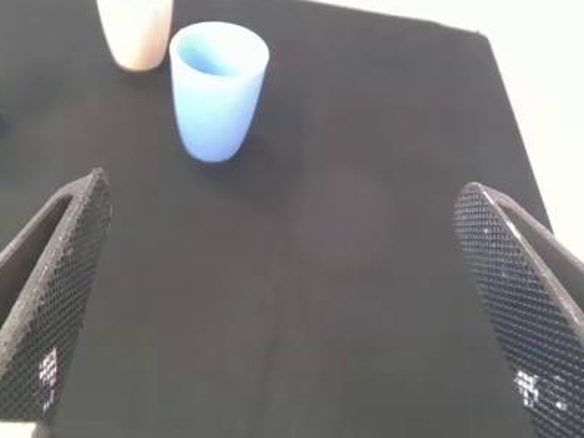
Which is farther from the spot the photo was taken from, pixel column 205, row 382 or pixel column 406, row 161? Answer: Pixel column 406, row 161.
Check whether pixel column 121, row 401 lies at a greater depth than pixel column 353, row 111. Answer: No.
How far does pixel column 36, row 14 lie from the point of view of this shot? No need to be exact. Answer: 53 cm.
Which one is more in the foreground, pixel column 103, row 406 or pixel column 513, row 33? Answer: Pixel column 103, row 406.
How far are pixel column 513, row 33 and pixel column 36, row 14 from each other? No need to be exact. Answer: 63 cm.
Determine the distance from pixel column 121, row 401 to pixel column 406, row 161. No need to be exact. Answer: 34 cm.
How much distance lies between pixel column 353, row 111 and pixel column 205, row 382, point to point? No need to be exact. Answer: 33 cm.
